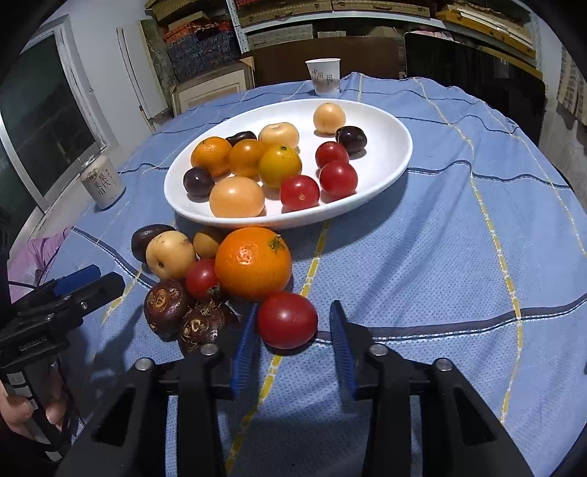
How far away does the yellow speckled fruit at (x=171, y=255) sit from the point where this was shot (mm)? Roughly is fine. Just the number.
139

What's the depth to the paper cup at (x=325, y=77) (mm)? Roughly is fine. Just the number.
355

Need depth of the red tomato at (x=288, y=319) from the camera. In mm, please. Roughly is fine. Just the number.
106

